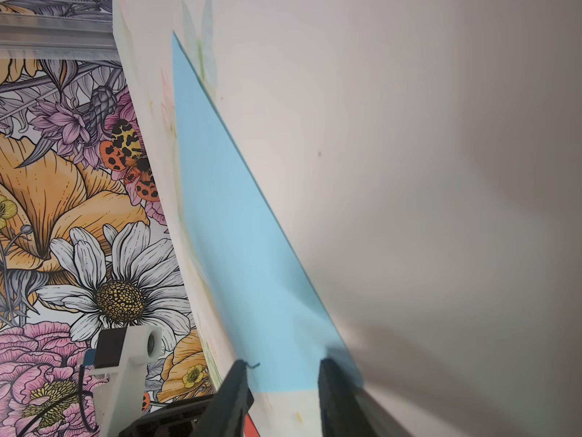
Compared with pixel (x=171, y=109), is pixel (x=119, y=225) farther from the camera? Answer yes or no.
Yes.
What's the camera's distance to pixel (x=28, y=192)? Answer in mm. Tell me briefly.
Close to 412 millimetres.
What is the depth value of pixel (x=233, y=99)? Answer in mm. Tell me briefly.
Its depth is about 97 millimetres.
